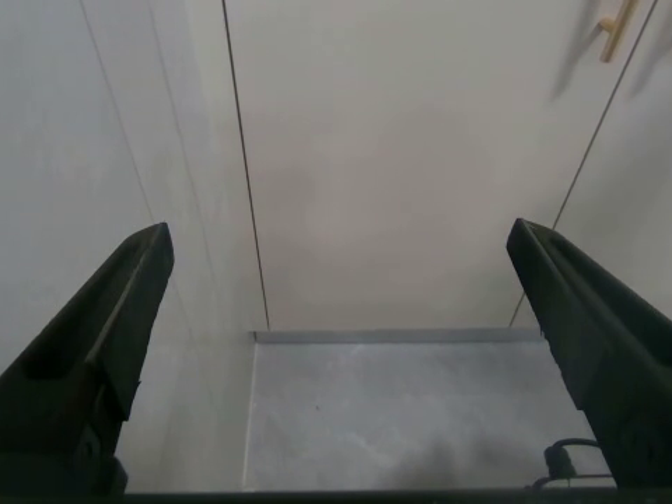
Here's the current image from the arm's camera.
Operator: How much further from the lens than pixel x=221, y=353 is pixel x=447, y=241, in centimeters? Answer in a sentence.
Robot: Pixel x=447, y=241 sits deeper in the scene than pixel x=221, y=353, by 8.4 centimetres.
Operator: How much distance separates the camera from pixel x=438, y=290, in centimeters? Answer in a sentence.
Robot: Relative to the camera, pixel x=438, y=290 sits at a depth of 63.5 centimetres.
Operator: Would you say pixel x=413, y=240 lies more than 100 centimetres from where the camera is? Yes or no?
Robot: no
Operator: Measure how far pixel x=447, y=241 and pixel x=191, y=406 are from each other. Answer in centimeters. Answer in a sentence.
Robot: Pixel x=447, y=241 and pixel x=191, y=406 are 35.7 centimetres apart.
Operator: does pixel x=525, y=440 sit closer to the lens than pixel x=191, y=406 does
Yes or no?
Robot: no
Operator: What's the as-the-crow-flies distance from pixel x=525, y=440 to pixel x=413, y=240, in centimeters? Answer in a sentence.
Robot: A string stretched from pixel x=525, y=440 to pixel x=413, y=240 would measure 38.4 centimetres.
Operator: Tell me how far into the scene pixel x=587, y=459 sits, measured from the camera. Answer in centimeters. Answer in a sentence.
Robot: Pixel x=587, y=459 is at a depth of 69.2 centimetres.
